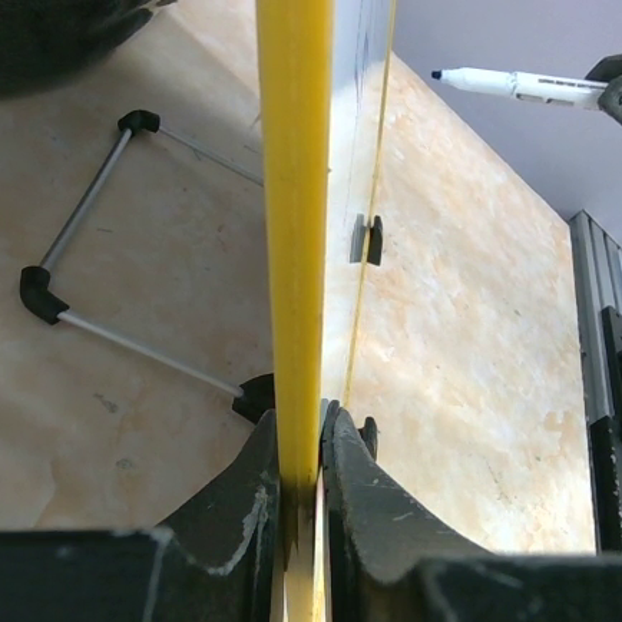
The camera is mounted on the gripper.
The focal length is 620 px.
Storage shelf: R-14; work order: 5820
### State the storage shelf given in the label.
Shelf R-14

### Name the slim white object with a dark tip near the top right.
It is a marker pen.

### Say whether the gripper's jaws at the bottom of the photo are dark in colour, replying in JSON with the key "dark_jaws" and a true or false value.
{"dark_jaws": true}

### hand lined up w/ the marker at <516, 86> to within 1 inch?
Nope

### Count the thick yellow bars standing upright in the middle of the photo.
There is one thick yellow bar.

